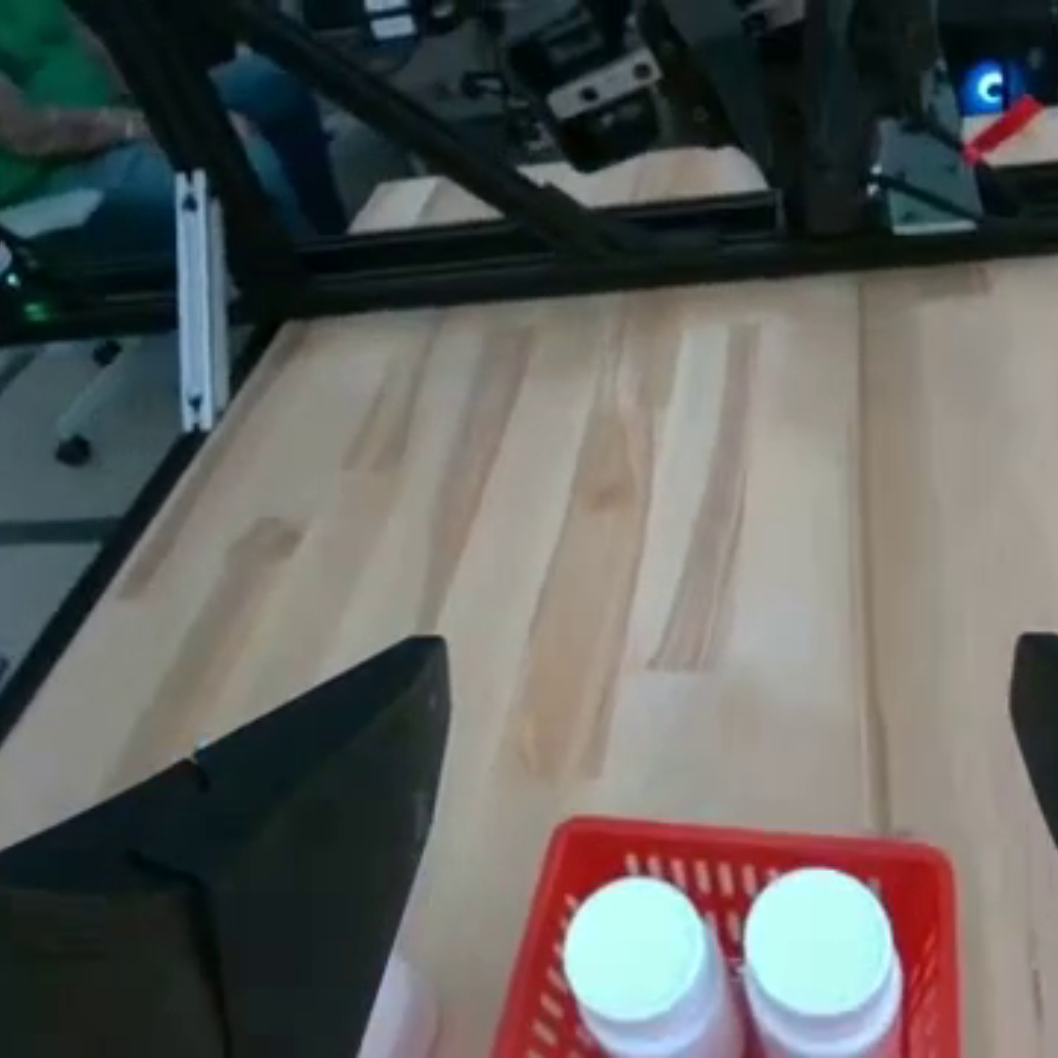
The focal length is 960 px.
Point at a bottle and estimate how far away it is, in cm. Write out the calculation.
Position in the image: (648, 971)
Edge pixels: (565, 968), (727, 968)
Size in the image = 727 - 565 = 162 px
Physical size ~ 4.1 cm
Depth = focal length * physical size / size in the image = 960 * 4.1 / 162 = 24.3 cm
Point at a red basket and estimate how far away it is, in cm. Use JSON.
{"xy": [712, 862], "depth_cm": 27.2}
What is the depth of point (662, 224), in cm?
60.5
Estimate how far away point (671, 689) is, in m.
0.378
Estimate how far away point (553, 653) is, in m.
0.400
